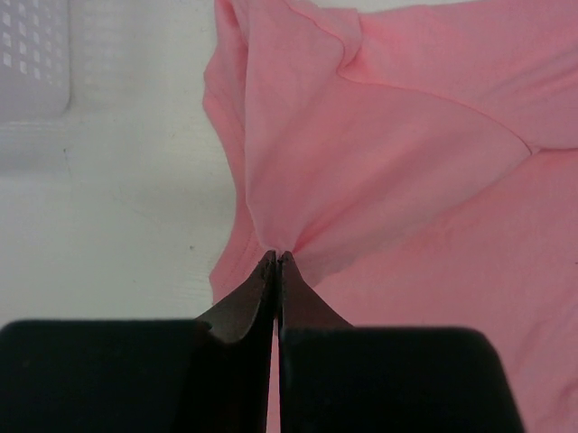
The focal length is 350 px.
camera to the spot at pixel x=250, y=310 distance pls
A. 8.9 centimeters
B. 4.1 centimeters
A
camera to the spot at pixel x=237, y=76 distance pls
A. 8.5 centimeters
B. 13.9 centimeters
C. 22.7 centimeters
C
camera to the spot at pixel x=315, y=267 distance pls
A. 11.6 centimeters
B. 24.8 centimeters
B
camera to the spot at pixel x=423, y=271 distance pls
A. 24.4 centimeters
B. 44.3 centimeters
A
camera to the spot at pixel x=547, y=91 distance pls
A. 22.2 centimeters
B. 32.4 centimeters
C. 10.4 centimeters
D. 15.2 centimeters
A
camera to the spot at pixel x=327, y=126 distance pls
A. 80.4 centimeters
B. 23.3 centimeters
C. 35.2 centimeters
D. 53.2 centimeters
B
